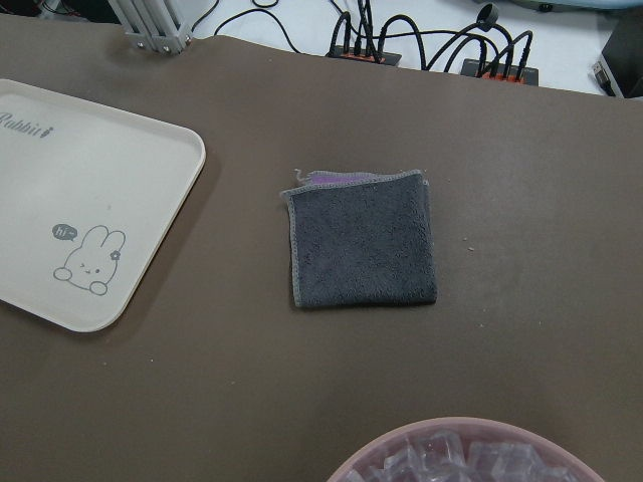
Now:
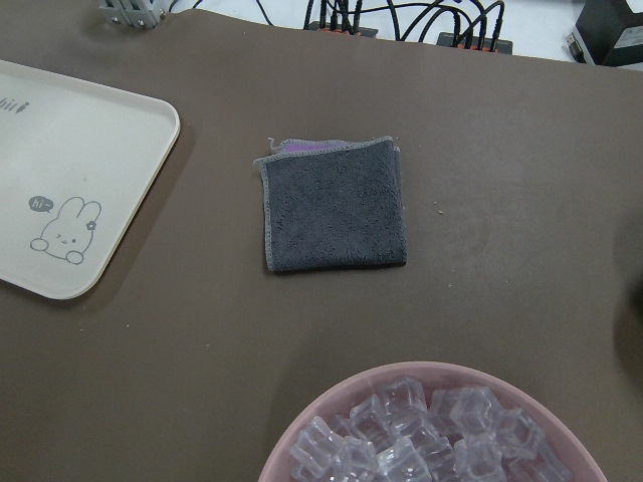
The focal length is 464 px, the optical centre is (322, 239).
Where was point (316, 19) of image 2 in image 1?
[340, 44]
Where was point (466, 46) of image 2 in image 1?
[492, 74]
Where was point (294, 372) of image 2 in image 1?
[322, 413]
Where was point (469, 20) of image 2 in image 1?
[496, 49]
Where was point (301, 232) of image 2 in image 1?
[329, 267]
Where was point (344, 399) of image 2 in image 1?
[380, 453]
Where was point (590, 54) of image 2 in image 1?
[617, 84]
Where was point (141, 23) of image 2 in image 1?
[166, 49]
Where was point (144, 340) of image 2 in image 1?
[168, 376]
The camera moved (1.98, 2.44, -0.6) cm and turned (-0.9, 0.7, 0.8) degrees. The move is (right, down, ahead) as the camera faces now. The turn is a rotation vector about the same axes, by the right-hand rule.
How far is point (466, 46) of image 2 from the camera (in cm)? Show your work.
Match in image 1: (492, 74)
Lens distortion: small
Without the rotation = (492, 74) rotated by (0.9, -0.7, -0.8) degrees = (484, 64)
Disparity in x = 484 - 466 = 18 px
Pixels from centre = 484 - 322 = 162 px
Depth = (focal length · move right - pixels from centre · move ahead) / disparity = (464 · 1.98 - 162 · (-0.6)) / 18 = (918.72 - (-97.2)) / 18 = 1015.92 / 18 = 56.4 cm
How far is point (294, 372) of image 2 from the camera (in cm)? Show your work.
Match in image 1: (322, 413)
Lens distortion: small
Without the rotation = (322, 413) rotated by (0.9, -0.7, -0.8) degrees = (319, 405)
Disparity in y = 405 - 372 = 33 px
Pixels from centre = 405 - 239 = 166 px
Depth = (focal length · move down - pixels from centre · move ahead) / disparity = (464 · 2.44 - 166 · (-0.6)) / 33 = (1132.16 - (-99.6)) / 33 = 1231.76 / 33 = 37.3 cm
